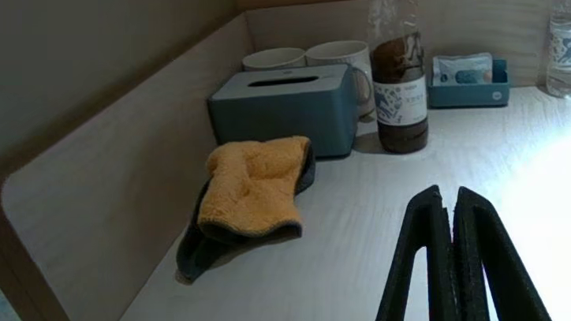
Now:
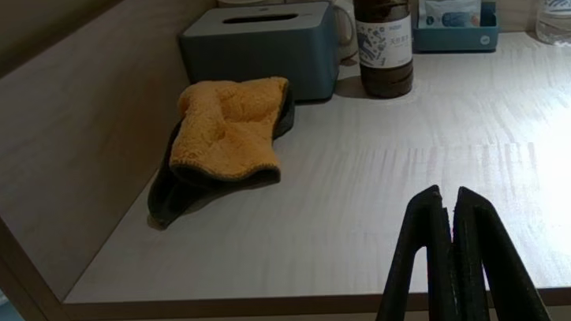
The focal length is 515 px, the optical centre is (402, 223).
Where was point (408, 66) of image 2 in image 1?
[424, 123]
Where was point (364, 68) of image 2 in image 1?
[382, 125]
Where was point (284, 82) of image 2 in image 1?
[305, 141]
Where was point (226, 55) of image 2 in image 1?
[251, 116]
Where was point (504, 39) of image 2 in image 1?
[515, 94]
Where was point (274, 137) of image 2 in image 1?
[296, 193]
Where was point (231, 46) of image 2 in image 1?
[256, 108]
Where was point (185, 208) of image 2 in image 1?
[211, 263]
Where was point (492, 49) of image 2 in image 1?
[504, 103]
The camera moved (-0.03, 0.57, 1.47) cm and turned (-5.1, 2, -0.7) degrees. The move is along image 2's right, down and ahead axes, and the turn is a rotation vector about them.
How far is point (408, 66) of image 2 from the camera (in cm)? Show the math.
In image 1: (424, 123)
Lens distortion: small
Corrected for the turn = (424, 123) rotated by (5.1, -2, 0.7) degrees = (408, 75)
Shift in y = 75 - 66 = 9 px, too small to triangulate
Depth ≈ 61.0 cm
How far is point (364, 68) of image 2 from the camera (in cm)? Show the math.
In image 1: (382, 125)
Lens distortion: small
Corrected for the turn = (382, 125) rotated by (5.1, -2, 0.7) degrees = (365, 76)
Shift in y = 76 - 68 = 8 px, too small to triangulate
Depth ≈ 60.1 cm
